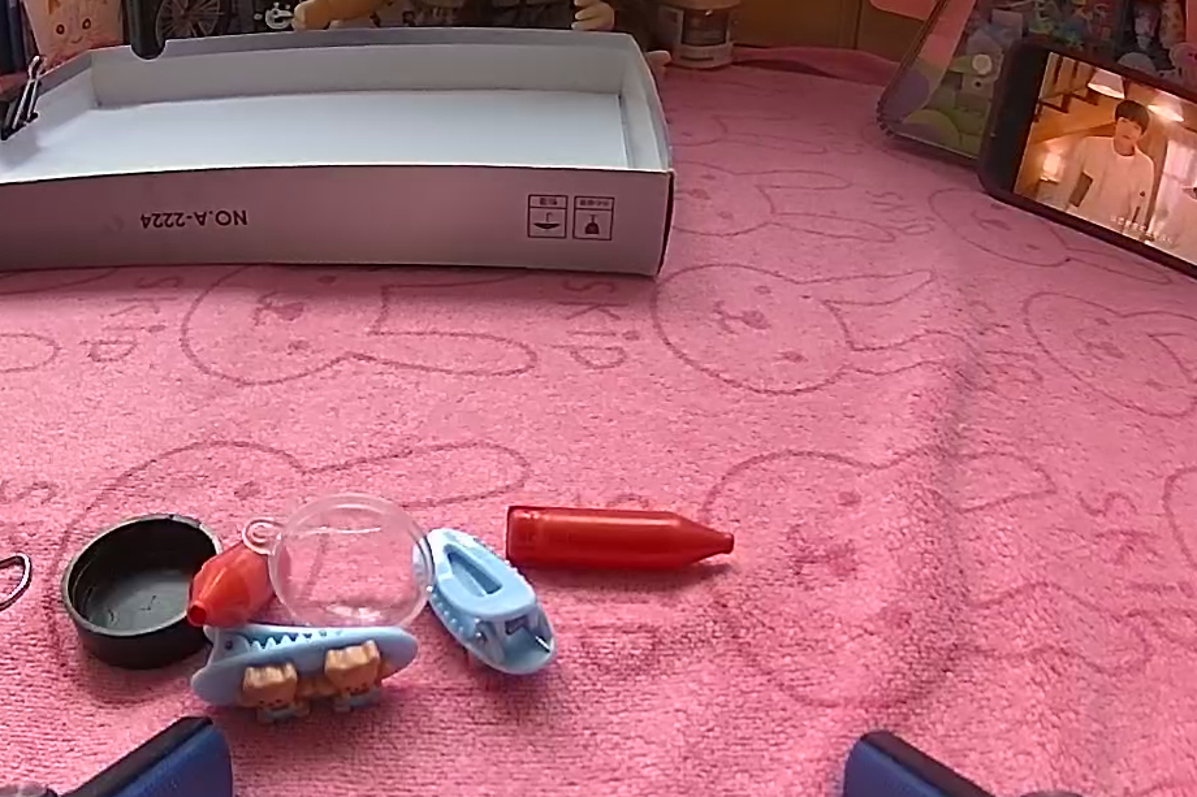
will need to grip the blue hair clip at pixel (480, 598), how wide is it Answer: The blue hair clip at pixel (480, 598): about 0.6 inches.
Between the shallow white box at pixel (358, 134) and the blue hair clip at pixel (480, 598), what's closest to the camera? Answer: The blue hair clip is nearer.
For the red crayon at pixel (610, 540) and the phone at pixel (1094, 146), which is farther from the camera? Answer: My answer is the phone.
